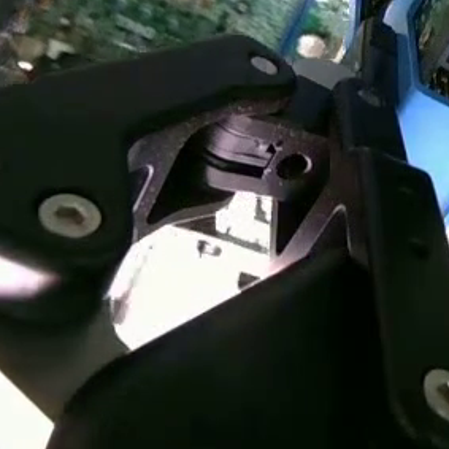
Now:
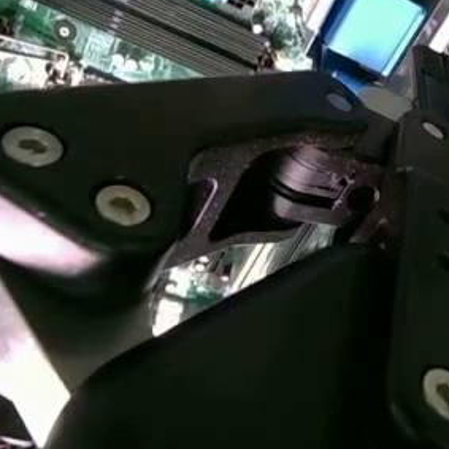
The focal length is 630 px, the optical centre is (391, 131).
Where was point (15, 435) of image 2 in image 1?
hidden
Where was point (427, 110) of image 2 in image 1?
moved
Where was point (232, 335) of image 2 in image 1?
on the gripper
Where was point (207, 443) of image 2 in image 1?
on the gripper
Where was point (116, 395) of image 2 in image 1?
on the gripper
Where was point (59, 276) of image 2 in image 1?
on the gripper
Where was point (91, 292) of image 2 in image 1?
on the gripper
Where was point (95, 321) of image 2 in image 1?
on the gripper
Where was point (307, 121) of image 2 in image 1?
on the gripper
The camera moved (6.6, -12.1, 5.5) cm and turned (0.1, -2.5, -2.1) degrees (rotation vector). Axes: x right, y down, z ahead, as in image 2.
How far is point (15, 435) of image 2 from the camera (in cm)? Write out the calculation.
Match in image 1: hidden, so can't triangulate
Depth ≈ 29.0 cm
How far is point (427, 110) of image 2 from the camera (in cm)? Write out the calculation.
Match in image 1: it moved, so can't triangulate
Depth ≈ 13.1 cm
